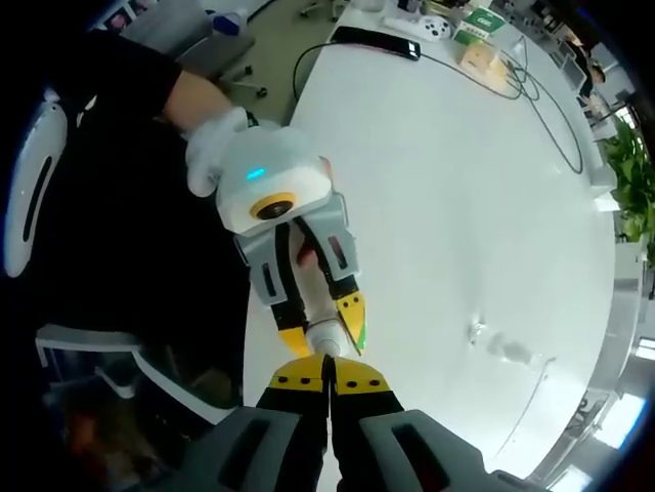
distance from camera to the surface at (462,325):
24.7 cm.
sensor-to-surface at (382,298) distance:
24.3 cm.
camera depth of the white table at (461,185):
25.4 cm.
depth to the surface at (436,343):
24.4 cm.
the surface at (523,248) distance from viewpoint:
25.8 cm.
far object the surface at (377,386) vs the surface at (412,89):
The surface at (412,89).
